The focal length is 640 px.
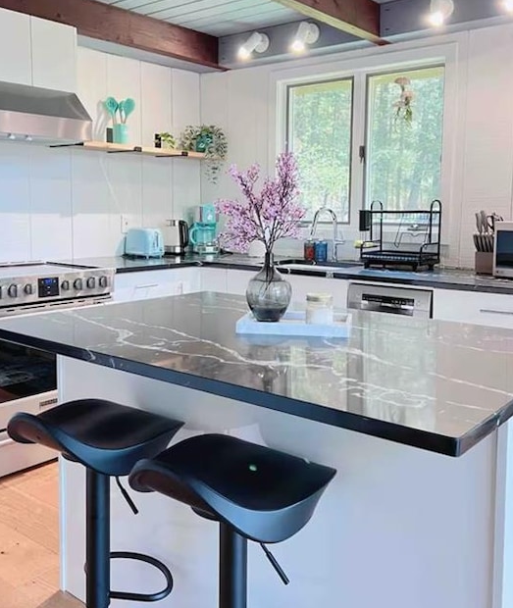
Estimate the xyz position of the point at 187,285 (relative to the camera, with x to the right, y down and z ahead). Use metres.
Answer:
(-0.44, -0.12, 4.16)

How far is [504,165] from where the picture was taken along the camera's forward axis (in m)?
3.47

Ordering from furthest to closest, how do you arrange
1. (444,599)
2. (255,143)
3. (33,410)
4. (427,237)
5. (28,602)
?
(255,143) → (427,237) → (33,410) → (28,602) → (444,599)

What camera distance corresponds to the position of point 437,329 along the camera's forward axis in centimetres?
191

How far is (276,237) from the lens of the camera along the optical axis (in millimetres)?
1885

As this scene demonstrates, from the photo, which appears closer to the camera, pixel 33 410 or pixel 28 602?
pixel 28 602

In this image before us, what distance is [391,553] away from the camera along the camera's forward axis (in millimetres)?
1303

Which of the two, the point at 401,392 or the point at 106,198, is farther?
the point at 106,198

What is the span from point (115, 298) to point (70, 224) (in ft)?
2.59

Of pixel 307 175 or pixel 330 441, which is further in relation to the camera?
pixel 307 175

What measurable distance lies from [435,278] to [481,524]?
219 cm

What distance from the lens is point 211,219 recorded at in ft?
15.6

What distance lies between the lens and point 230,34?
4461 millimetres

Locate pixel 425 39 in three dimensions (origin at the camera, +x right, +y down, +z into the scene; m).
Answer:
(0.99, -1.55, 3.72)

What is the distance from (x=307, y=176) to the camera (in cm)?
451

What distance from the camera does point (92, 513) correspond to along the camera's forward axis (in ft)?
5.14

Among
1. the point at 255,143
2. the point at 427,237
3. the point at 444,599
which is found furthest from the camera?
the point at 255,143

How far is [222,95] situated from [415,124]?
1550mm

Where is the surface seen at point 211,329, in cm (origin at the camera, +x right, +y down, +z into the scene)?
(-13, 7, 193)

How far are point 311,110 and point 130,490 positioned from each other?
3249 millimetres

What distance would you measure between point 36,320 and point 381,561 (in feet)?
4.14

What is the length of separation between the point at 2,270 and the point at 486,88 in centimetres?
282

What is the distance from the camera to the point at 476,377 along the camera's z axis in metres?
1.36
